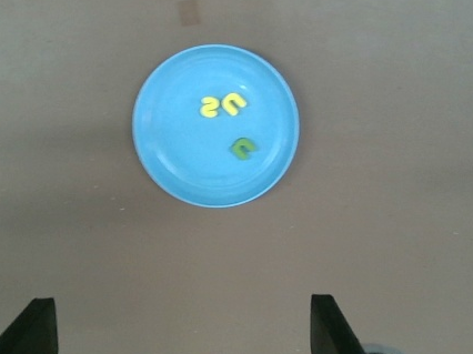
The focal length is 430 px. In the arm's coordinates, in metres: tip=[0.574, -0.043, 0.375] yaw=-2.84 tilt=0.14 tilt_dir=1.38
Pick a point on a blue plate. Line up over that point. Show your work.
Blue plate: at (215, 113)
Going straight down, the gripper lands at: (224, 130)
Error right in the image ≈ -0.010 m
Error up in the image ≈ 0.022 m
Image right, in the arm's axes = (cos(yaw), sin(yaw)) = (cos(-2.84), sin(-2.84)) = (-0.955, -0.297)
Image up, in the arm's axes = (-sin(yaw), cos(yaw)) = (0.297, -0.955)
Move = error right * image right + error up * image up = -0.010 * (-0.955, -0.297) + 0.022 * (0.297, -0.955) = (0.016, -0.018) m
New position = tip + move = (0.574, -0.043) + (0.016, -0.018) = (0.590, -0.061) m
Distance to move = sqrt(0.016^2 + (-0.018)^2) = 0.024 m
Already lined up (within 0.02 m)? 0.024 >= 0.02, so no
